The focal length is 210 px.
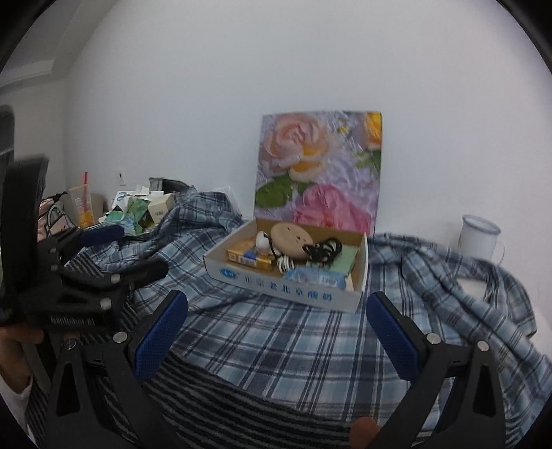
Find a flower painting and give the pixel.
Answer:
(319, 169)

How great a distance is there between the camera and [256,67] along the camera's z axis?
45.9cm

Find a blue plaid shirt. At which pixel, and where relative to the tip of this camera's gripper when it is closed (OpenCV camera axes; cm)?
(293,338), offset (2.0, 8.8, 9.2)

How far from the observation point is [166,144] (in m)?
0.68

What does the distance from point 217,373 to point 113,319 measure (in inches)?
4.93

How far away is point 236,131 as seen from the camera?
0.55 meters

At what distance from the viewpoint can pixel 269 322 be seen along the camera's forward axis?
0.815 feet

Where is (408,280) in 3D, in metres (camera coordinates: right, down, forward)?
(0.215, 0.080, 0.286)

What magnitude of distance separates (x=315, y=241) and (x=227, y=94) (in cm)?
48.5

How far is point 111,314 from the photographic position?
0.318 feet

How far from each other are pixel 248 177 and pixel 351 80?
381 millimetres

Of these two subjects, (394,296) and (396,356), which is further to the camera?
(394,296)

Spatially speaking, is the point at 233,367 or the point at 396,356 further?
the point at 233,367

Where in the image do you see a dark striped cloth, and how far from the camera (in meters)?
(242, 411), 0.126 meters

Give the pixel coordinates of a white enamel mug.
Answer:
(480,237)

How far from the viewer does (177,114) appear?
61.3 cm

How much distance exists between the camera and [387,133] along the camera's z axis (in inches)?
15.72

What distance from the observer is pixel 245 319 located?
253 mm

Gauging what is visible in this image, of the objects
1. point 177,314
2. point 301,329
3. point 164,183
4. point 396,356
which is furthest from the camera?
point 164,183

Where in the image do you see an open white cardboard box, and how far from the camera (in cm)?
(286,285), 27.0 cm

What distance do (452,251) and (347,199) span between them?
25.8cm

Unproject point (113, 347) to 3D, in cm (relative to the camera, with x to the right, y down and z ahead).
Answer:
(-6.0, 4.4, 5.2)
